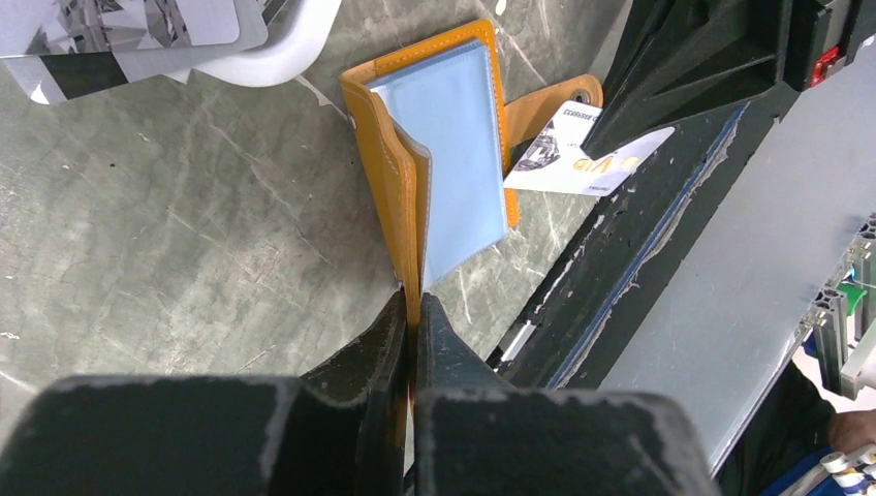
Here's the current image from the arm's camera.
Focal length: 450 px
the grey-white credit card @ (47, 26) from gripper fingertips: 4.5 inches
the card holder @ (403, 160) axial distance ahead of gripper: 0.4 inches
